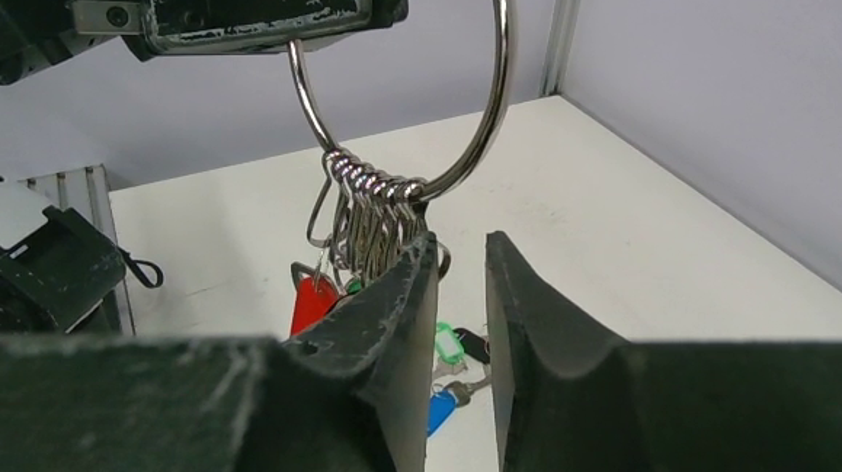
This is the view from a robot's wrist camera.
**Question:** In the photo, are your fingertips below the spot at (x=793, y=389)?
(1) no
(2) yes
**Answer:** (1)

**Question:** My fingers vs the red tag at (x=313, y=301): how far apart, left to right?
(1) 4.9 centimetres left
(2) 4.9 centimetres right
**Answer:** (1)

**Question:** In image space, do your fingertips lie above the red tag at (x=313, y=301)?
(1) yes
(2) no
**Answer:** (1)

